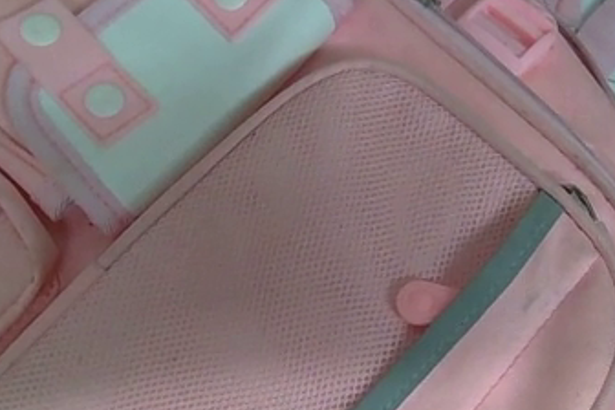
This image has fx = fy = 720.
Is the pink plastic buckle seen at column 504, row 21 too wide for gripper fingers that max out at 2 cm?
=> Yep.
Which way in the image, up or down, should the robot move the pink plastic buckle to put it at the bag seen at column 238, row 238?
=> Down.
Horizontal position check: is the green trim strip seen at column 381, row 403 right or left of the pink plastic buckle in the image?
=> Left.
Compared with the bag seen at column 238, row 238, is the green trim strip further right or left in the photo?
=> Right.
